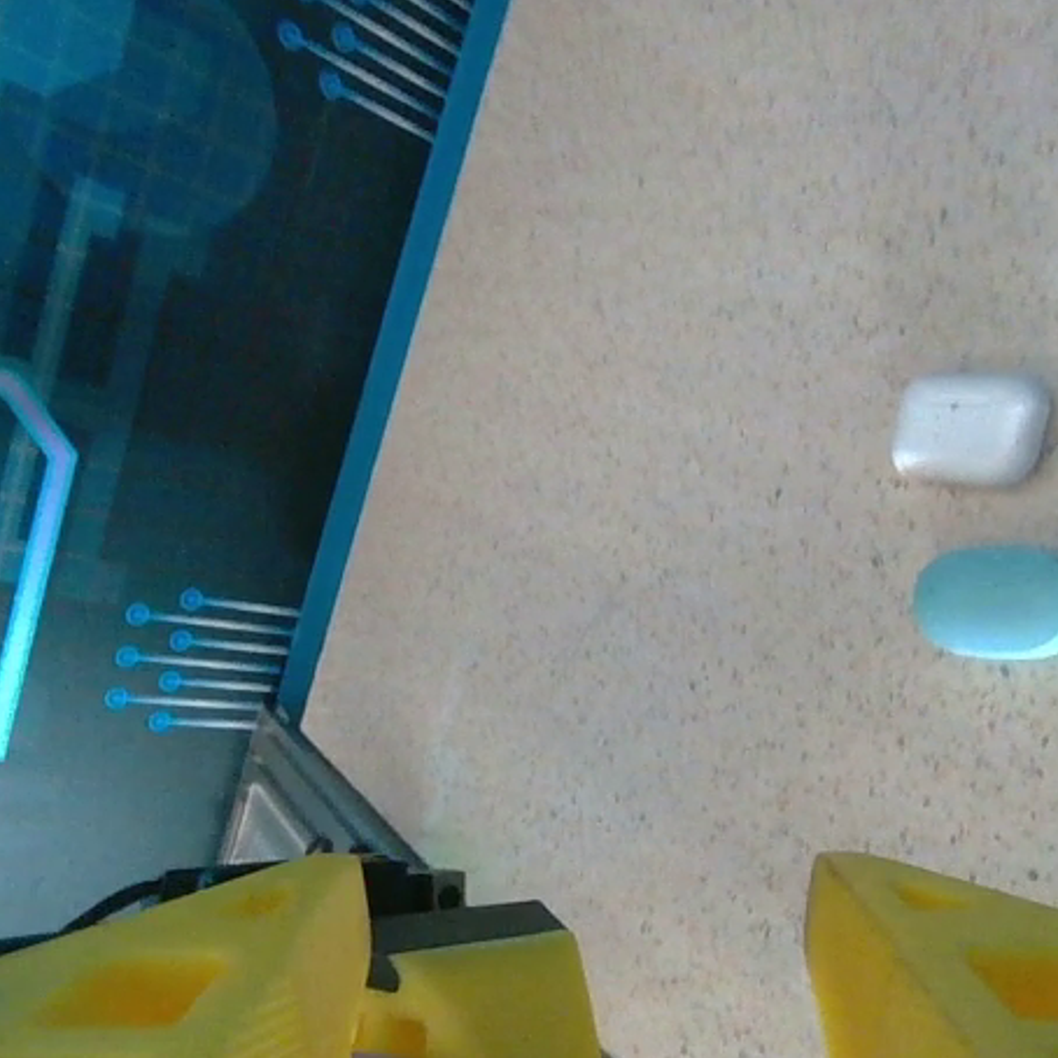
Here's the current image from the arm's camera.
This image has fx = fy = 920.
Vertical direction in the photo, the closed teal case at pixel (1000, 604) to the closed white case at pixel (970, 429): up.
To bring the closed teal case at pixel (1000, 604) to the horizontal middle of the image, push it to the left.
